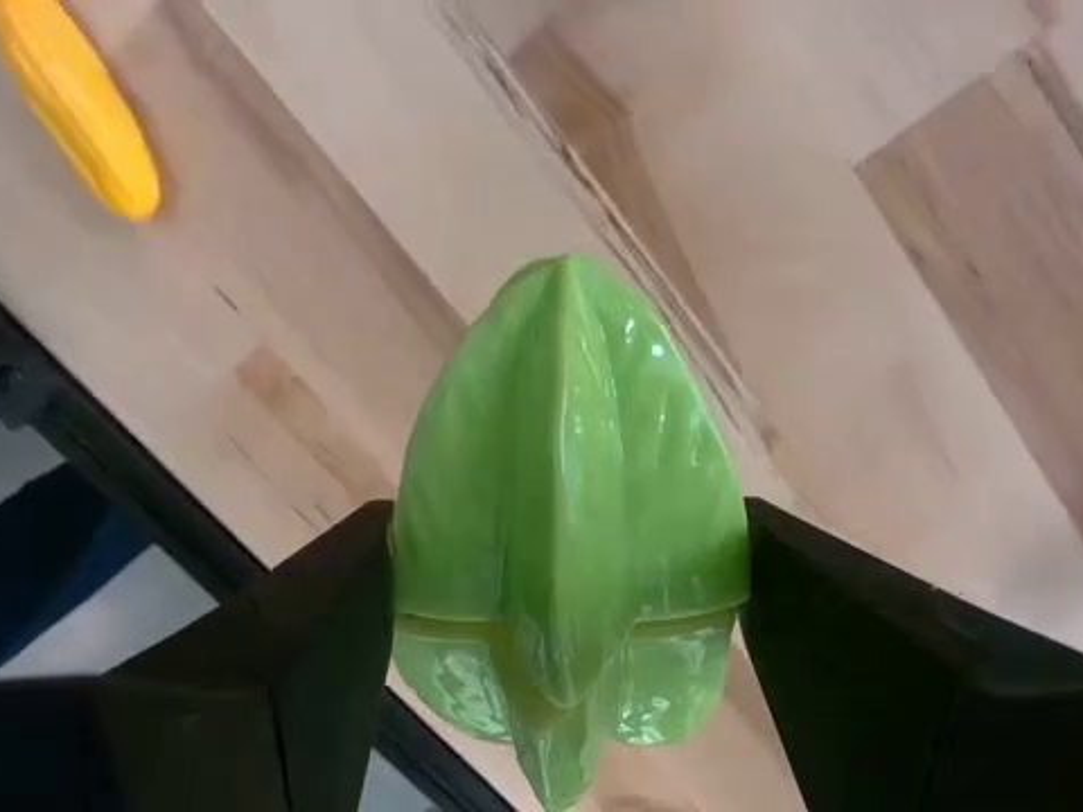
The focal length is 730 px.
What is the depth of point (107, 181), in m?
0.16
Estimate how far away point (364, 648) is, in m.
0.08
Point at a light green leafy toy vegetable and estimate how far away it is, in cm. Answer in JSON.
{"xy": [571, 544], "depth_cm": 8.6}
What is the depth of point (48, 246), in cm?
18.0
